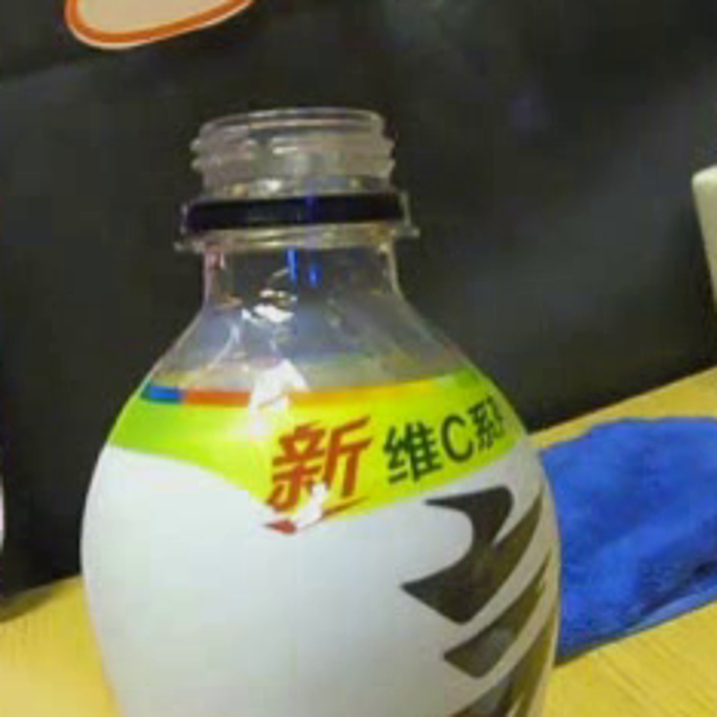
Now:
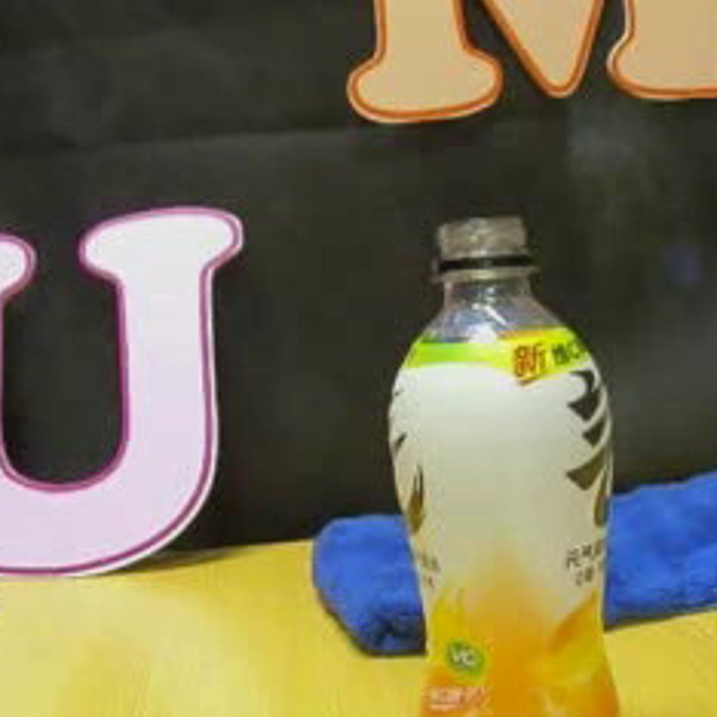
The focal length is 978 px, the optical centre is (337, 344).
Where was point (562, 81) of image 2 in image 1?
out of view
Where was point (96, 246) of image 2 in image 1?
out of view
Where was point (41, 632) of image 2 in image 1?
out of view
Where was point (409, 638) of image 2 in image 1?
out of view
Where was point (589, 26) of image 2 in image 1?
out of view
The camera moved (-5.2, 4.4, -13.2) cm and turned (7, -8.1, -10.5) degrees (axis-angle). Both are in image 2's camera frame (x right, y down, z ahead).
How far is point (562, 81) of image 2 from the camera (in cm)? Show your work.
Match in image 1: out of view, so can't triangulate
Estimated depth ≈ 70.7 cm
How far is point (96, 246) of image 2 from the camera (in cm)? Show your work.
Match in image 1: out of view, so can't triangulate
Estimated depth ≈ 70.6 cm
